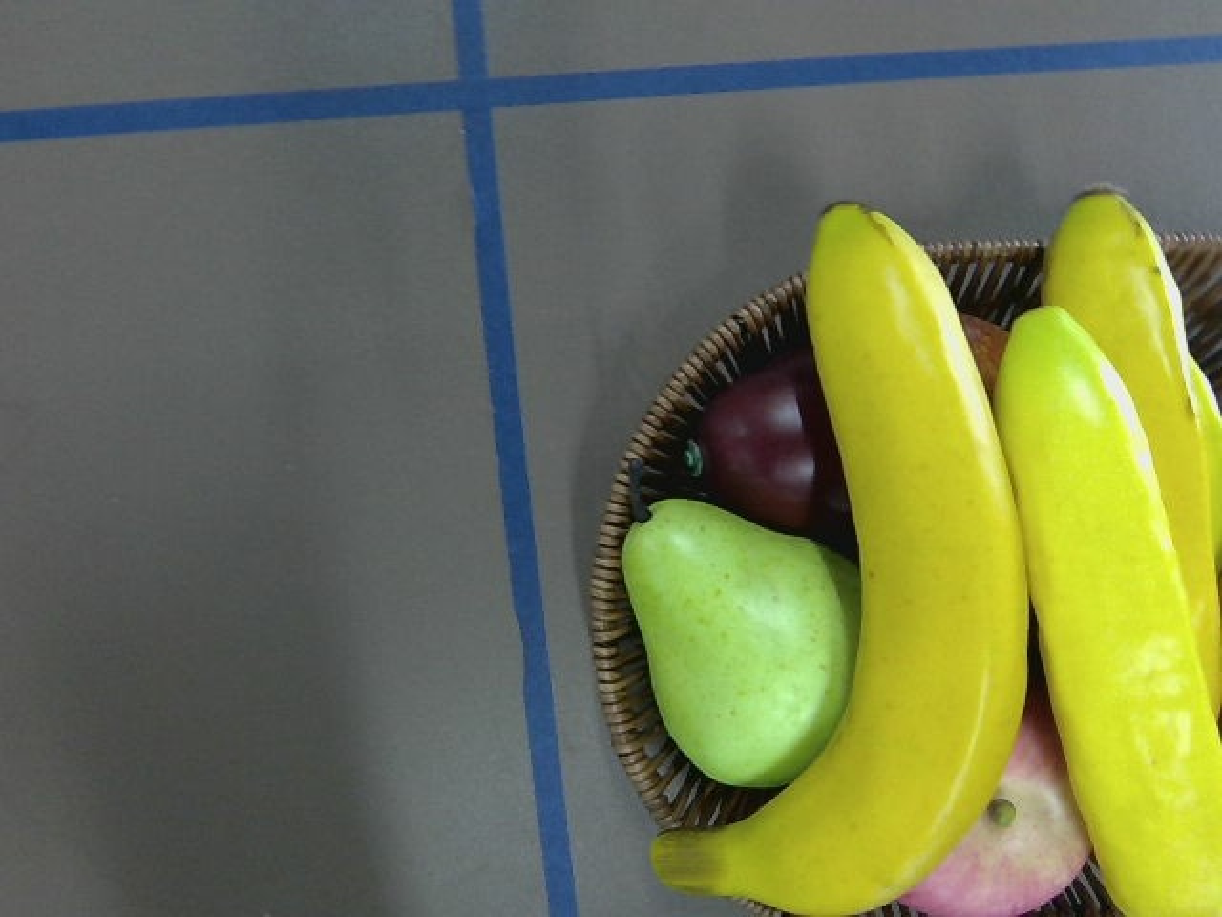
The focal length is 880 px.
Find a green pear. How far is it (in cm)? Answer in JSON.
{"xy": [749, 610], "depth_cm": 23.9}
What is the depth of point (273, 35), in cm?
29.3
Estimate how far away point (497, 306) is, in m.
0.30
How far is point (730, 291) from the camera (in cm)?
31.5
